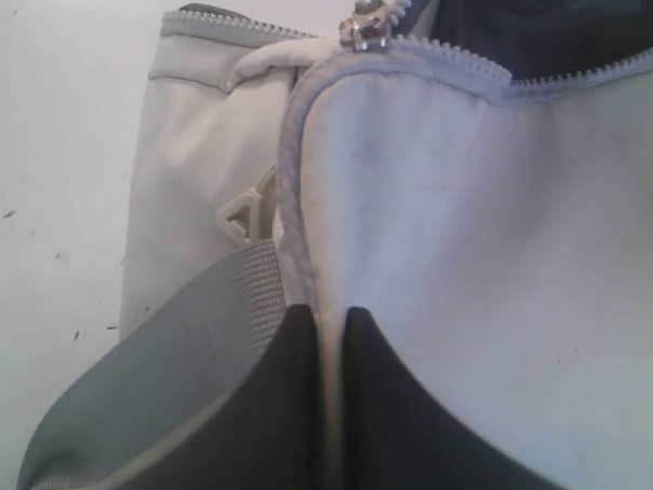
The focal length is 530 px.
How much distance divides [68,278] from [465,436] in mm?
240

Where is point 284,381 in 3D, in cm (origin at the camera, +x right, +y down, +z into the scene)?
(-0.7, 2.2, 8.7)

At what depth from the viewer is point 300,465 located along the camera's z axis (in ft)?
0.21

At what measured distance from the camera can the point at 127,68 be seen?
0.31 metres

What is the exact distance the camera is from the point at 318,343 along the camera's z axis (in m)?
0.10

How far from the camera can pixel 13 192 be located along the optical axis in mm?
274

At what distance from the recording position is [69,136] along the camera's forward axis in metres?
0.29

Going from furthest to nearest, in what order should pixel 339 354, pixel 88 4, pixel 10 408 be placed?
pixel 88 4 > pixel 10 408 > pixel 339 354

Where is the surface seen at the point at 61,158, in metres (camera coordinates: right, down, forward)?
(-0.143, -0.047, 0.285)

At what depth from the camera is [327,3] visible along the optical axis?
1.205ft

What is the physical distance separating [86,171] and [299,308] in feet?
0.71

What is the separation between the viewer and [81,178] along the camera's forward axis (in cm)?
28.3

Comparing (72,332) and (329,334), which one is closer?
(329,334)

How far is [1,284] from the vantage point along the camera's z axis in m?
0.26

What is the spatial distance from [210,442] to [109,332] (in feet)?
0.68

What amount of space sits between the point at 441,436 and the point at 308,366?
0.093 feet

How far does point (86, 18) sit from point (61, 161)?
3.98 inches

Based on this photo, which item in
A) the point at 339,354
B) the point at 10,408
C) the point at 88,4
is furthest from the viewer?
the point at 88,4

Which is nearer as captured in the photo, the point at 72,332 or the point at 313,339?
the point at 313,339

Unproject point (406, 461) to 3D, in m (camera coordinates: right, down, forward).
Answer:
(0.010, 0.026, 0.065)

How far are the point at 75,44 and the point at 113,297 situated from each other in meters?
0.16

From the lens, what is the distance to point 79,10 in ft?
1.06

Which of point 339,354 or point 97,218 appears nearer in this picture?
point 339,354
